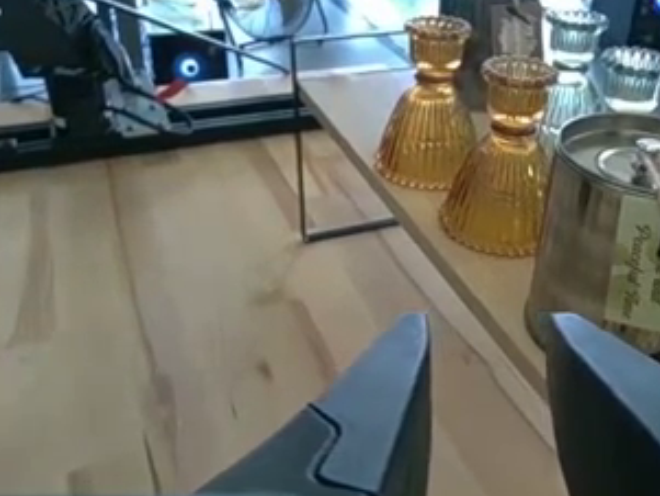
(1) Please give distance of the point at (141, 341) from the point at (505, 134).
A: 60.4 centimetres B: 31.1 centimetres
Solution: B
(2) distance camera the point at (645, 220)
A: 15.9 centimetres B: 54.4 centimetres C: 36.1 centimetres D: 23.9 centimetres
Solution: D
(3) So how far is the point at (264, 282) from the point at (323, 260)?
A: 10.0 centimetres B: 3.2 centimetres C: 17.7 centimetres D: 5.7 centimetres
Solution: D
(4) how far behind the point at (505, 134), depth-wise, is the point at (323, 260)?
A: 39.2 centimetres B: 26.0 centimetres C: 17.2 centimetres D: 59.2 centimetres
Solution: B
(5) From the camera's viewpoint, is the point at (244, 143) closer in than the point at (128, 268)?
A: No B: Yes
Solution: A
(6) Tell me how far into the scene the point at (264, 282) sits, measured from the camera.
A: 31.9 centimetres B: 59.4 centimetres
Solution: B
